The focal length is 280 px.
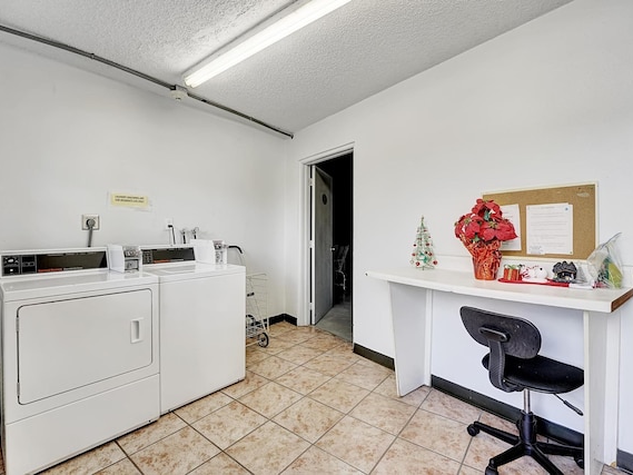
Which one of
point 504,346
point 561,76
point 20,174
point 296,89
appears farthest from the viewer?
point 296,89

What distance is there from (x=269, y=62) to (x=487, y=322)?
2.39 meters

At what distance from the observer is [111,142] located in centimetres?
247

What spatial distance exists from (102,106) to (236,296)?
2014mm

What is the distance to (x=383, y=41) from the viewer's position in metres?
2.01

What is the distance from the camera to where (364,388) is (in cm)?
231

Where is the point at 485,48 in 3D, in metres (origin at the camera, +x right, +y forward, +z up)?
(1.23, 2.02, 1.37)

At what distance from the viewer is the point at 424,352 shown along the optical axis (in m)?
2.34

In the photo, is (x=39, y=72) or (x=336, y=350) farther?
(x=336, y=350)

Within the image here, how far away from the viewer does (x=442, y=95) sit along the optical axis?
2256 millimetres

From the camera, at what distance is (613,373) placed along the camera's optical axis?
1497mm

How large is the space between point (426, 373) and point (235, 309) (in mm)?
1700

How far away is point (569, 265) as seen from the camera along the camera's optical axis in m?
1.59

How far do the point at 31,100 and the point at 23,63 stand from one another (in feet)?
0.85

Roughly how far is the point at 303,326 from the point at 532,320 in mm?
2651

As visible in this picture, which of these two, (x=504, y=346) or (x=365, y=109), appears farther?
(x=365, y=109)

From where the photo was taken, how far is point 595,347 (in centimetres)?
132

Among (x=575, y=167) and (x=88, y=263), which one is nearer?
(x=575, y=167)

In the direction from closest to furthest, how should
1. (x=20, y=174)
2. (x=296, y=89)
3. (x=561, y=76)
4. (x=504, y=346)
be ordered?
(x=504, y=346)
(x=561, y=76)
(x=20, y=174)
(x=296, y=89)

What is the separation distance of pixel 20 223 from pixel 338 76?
2.74 m

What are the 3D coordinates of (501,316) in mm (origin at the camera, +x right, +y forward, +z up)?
(931, 1404, -399)

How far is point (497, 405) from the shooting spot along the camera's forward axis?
1.95 metres

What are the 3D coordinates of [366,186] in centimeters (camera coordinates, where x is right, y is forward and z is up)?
(51, 284, 52)
